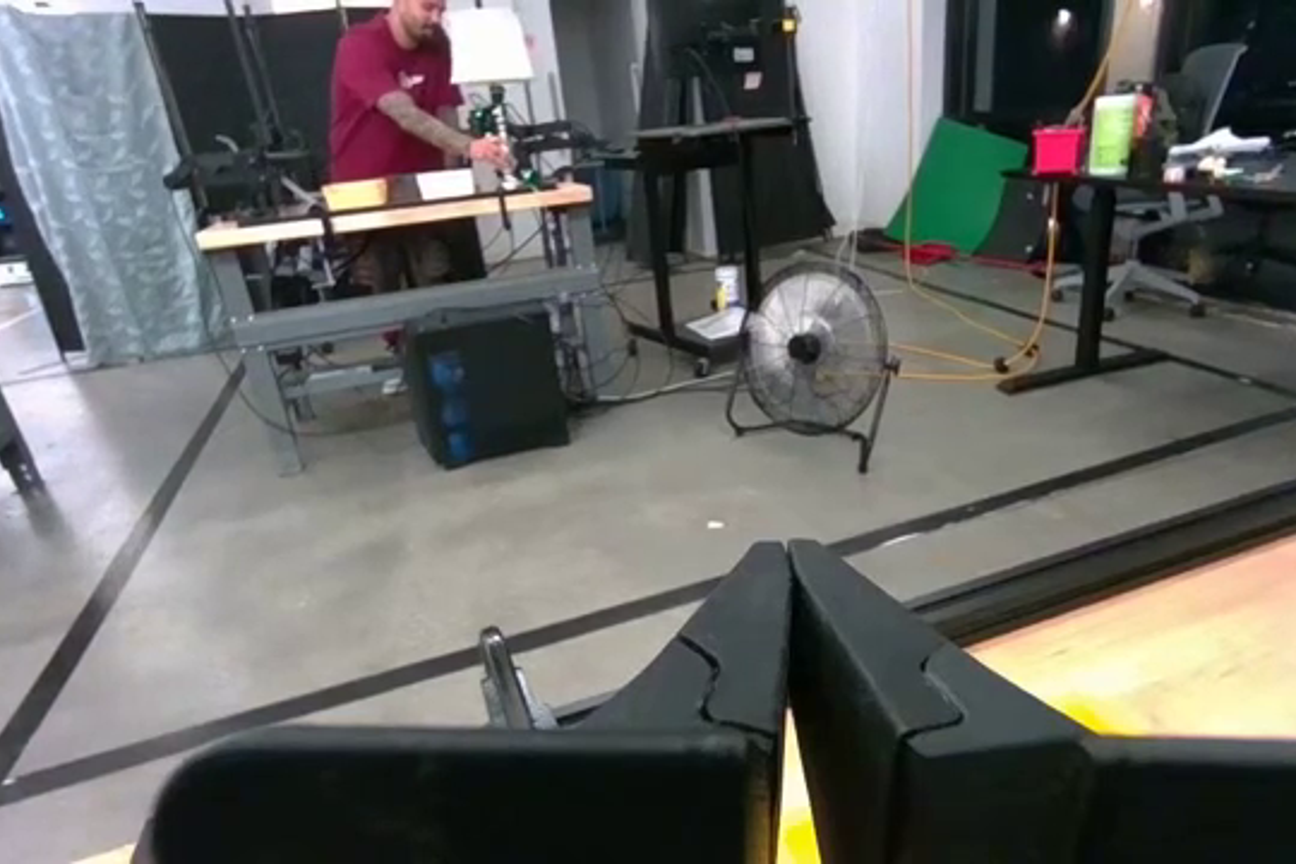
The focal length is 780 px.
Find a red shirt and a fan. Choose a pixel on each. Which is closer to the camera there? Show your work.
Red shirt: at (373, 152), depth ≈ 255.7 cm
Fan: at (814, 361), depth ≈ 232.2 cm
Compare the depths: 232.2 < 255.7
Answer: fan
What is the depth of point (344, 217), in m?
2.270
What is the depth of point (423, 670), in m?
1.641
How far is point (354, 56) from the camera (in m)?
2.418
